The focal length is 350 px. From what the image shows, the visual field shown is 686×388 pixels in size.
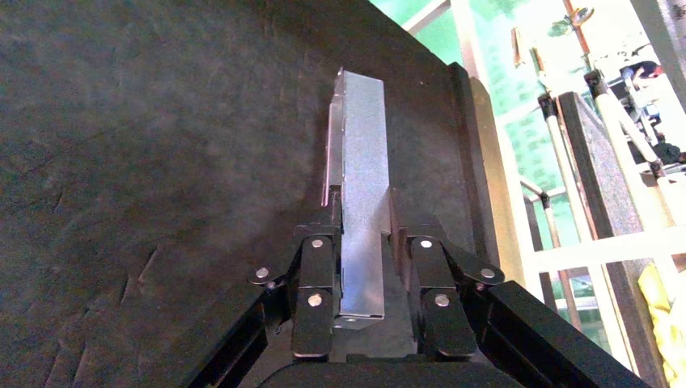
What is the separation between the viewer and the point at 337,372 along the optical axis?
72 mm

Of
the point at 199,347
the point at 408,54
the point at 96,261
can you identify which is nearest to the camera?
the point at 199,347

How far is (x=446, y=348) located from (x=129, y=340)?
0.130 meters

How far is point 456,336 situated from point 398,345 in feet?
0.525

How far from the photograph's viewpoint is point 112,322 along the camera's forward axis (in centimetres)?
14.2

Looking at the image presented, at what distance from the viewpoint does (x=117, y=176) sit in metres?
0.156

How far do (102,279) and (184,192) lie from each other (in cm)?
5.1

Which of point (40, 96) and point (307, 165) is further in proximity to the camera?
point (307, 165)

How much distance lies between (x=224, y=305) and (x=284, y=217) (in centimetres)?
11.4

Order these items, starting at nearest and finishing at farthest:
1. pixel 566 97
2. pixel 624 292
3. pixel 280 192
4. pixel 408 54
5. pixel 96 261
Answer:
pixel 96 261, pixel 280 192, pixel 408 54, pixel 624 292, pixel 566 97

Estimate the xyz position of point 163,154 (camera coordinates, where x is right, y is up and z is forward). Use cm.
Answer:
(-8.9, 2.1, 17.2)

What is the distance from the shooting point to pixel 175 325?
0.156 m

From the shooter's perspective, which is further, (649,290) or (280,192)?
(649,290)

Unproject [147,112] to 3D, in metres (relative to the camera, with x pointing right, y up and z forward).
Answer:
(-0.097, 0.042, 0.173)

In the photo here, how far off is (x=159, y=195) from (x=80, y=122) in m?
0.044

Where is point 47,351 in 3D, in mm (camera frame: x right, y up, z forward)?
(-109, -56, 128)

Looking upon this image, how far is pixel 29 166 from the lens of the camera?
13.8 cm

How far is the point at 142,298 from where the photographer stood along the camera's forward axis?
151 mm

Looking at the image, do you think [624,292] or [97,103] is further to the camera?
[624,292]

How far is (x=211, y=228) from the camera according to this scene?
0.585ft

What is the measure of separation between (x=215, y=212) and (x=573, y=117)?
1.523 m

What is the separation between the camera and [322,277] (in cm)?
10.6

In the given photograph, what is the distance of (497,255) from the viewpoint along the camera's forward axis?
0.333m
